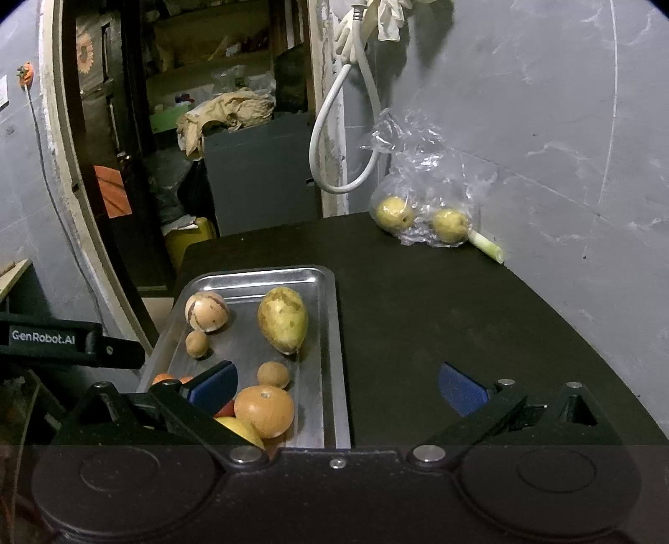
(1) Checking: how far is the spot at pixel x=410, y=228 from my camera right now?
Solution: 50 cm
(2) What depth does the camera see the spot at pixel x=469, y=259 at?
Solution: 45 cm
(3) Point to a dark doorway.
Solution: x=138, y=138
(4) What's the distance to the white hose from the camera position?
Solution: 61 cm
